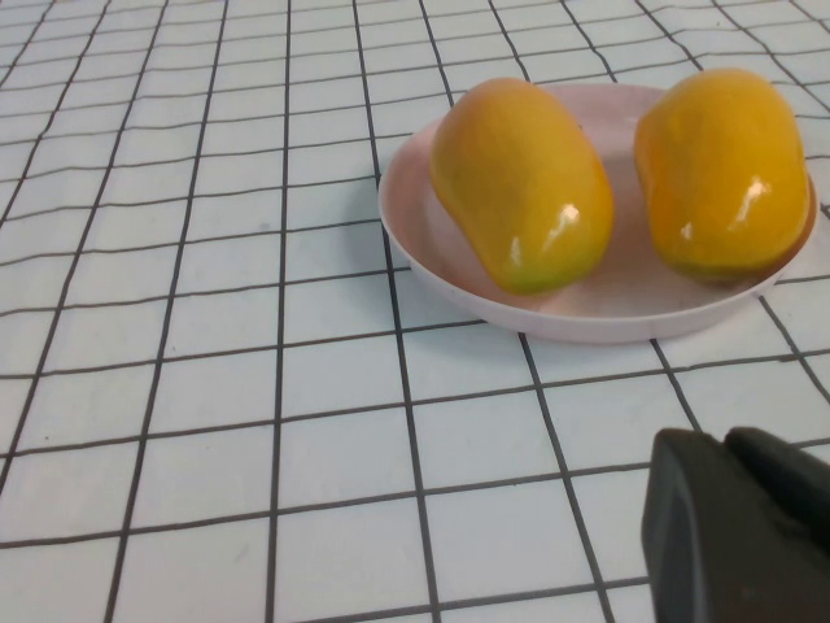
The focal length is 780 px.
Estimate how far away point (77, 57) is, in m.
0.551
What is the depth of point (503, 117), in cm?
32.5
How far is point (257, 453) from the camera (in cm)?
27.4
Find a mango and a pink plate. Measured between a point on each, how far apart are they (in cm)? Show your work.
Mango: pixel (516, 174), depth ≈ 30.0 cm
Pink plate: pixel (632, 299), depth ≈ 31.0 cm
Difference in the image plane ≈ 6.7 cm
Depth difference = 31.0 − 30.0 = 1.0 cm
Distance = √(difference in the image plane² + depth difference²) = √(6.7² + 1.0²) = 6.8 cm
